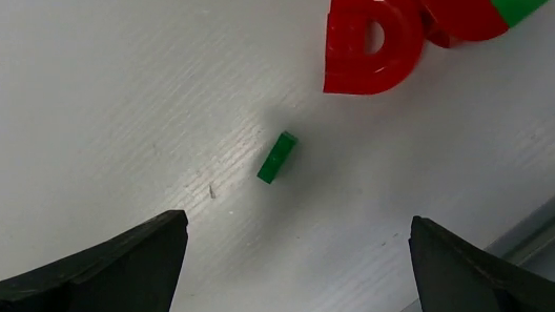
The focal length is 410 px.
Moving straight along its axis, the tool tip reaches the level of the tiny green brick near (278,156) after 4.6 cm.
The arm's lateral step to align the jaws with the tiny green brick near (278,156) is 1.0 cm left.
